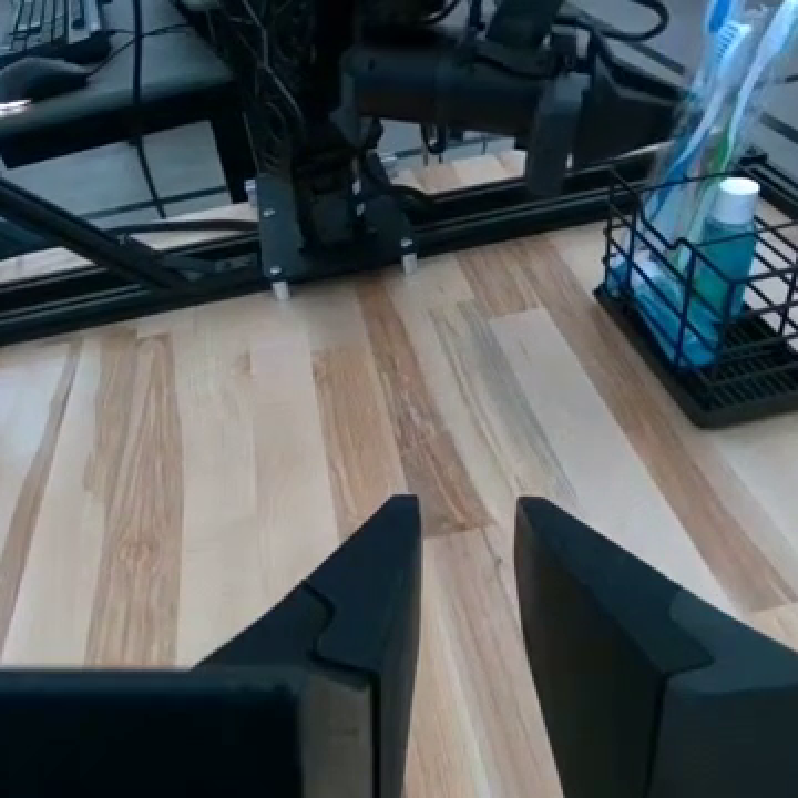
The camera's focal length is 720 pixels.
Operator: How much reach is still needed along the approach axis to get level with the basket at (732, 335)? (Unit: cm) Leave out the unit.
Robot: 34.6
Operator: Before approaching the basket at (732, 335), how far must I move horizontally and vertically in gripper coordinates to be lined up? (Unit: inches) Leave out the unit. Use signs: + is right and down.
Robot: [7.9, 2.6]
